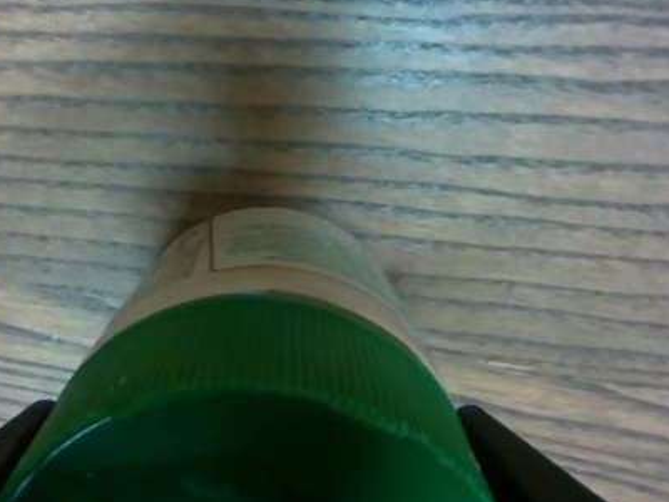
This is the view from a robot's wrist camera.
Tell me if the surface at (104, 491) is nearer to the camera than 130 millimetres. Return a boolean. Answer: True
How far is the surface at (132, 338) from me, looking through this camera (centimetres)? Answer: Approximately 7 centimetres.
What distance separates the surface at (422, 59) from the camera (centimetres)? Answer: Approximately 13 centimetres.
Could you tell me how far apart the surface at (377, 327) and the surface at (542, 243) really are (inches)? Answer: Approximately 3 inches.
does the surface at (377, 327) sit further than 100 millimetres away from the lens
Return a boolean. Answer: False
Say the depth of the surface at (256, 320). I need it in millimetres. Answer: Approximately 70 millimetres.
